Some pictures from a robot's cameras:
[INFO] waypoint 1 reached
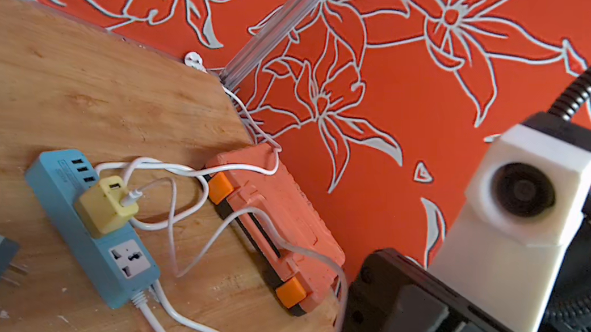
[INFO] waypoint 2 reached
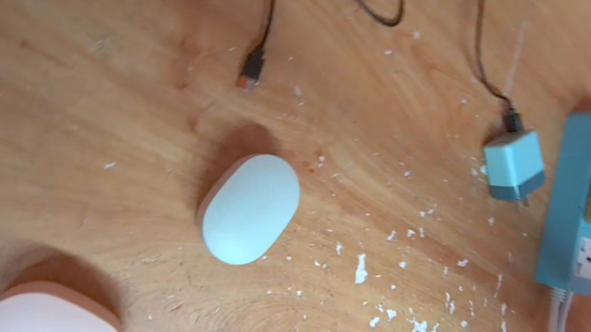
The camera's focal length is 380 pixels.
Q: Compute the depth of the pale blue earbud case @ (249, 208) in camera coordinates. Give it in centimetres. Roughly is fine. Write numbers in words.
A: twenty centimetres
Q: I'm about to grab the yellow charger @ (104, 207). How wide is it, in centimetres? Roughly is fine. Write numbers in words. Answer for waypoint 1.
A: five centimetres
